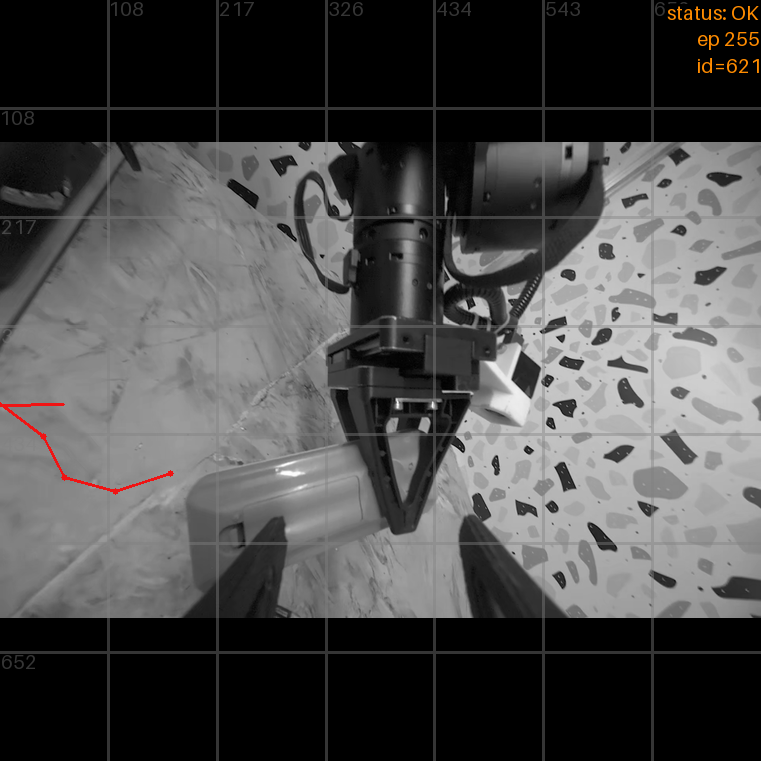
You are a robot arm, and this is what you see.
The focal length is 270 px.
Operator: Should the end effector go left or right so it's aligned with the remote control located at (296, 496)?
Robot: left
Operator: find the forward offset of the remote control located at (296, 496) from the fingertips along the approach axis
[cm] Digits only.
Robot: 3.0
